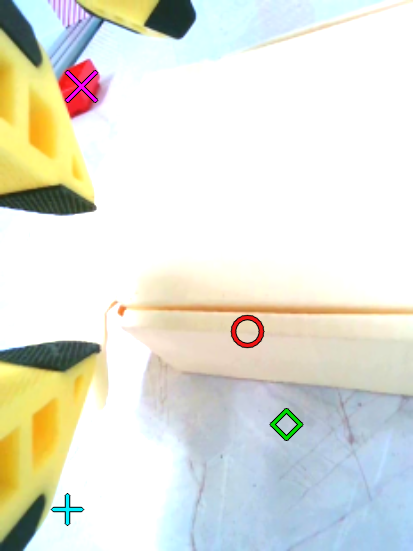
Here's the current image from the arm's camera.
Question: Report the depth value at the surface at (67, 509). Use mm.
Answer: 112

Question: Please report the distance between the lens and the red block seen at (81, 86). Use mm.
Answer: 316

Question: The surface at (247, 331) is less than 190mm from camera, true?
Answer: Yes.

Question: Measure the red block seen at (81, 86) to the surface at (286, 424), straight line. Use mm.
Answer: 338

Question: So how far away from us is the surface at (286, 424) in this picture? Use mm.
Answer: 103

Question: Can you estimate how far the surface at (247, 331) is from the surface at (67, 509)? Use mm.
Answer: 92

